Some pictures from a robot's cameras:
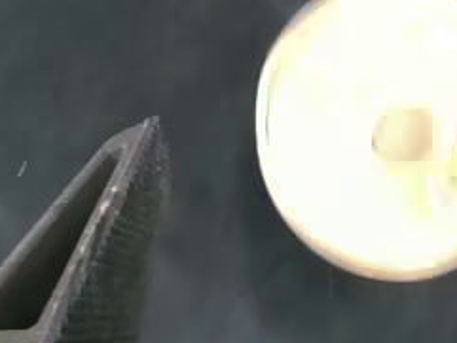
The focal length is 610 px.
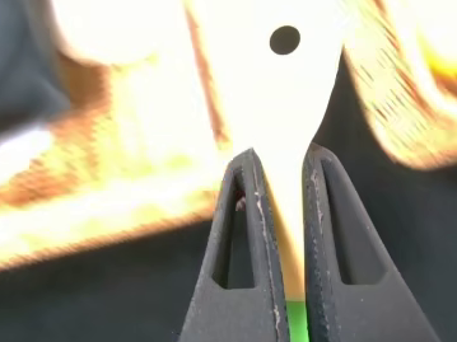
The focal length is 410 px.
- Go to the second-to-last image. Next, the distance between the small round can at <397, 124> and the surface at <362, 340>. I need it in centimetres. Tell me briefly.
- It's about 6.2cm.
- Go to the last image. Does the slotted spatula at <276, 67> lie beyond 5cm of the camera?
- Yes
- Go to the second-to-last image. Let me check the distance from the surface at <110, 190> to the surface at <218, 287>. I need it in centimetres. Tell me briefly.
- Around 7.3cm.
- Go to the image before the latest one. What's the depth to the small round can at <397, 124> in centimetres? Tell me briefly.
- About 16.2cm.
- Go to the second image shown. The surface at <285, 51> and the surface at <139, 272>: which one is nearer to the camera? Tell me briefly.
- Pretty sure it's the surface at <285, 51>.
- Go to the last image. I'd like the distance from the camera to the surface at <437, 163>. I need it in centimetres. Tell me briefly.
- About 26.6cm from the camera.
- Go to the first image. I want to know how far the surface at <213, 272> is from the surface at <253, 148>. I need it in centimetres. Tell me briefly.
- The distance is about 3.5cm.
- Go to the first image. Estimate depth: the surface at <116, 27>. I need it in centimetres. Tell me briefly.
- Roughly 17.1cm.
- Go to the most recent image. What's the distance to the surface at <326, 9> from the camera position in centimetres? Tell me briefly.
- Estimated at 10.8cm.
